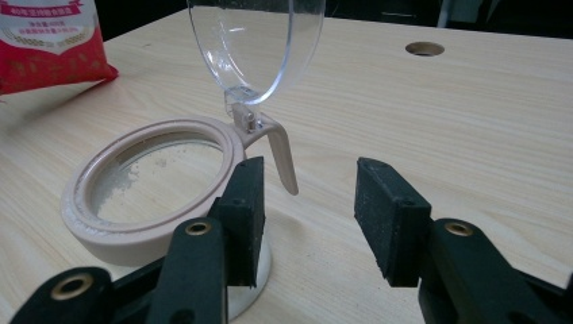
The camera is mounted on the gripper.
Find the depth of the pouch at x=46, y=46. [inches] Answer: 13.2 in.
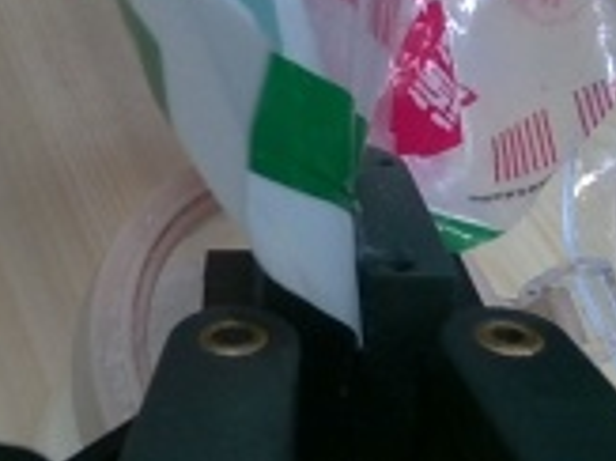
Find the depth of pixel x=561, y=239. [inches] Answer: 12.3 in.
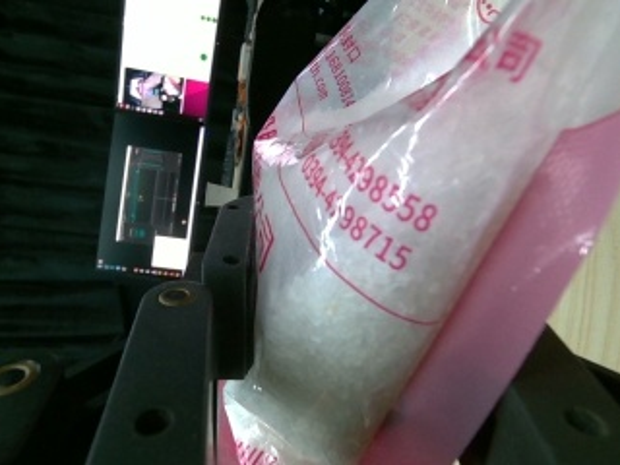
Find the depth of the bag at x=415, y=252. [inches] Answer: 2.5 in.
